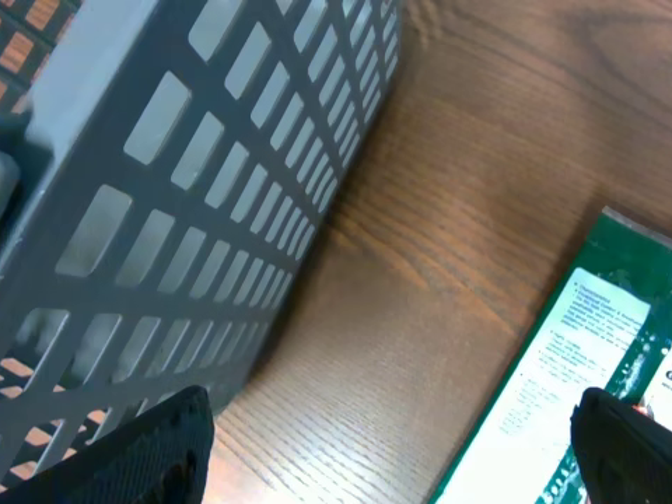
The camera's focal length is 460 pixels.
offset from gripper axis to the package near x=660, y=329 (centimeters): right by 16.9, then down by 9.4
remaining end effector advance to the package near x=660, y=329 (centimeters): 16.0
